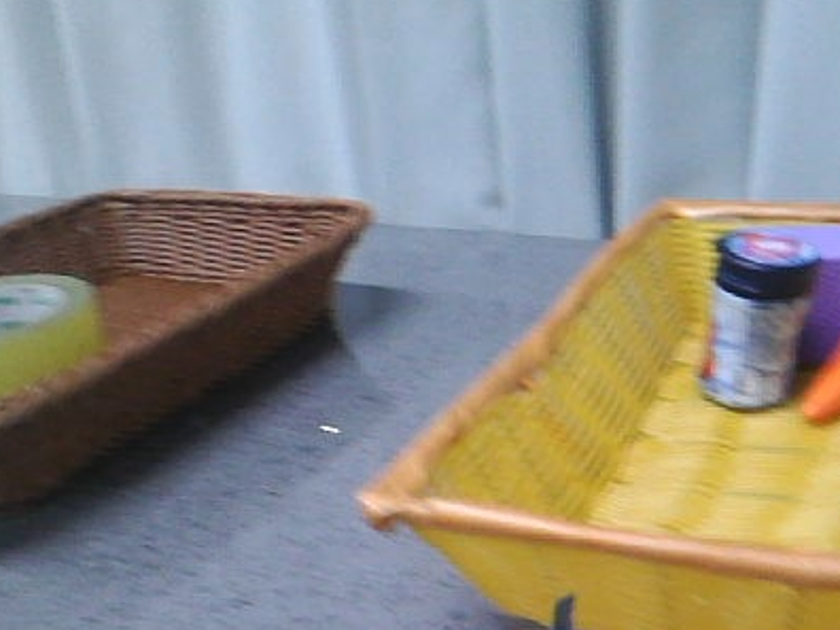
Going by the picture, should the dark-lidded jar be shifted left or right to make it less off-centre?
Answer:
Left.
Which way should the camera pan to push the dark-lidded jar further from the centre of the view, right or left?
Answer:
Left.
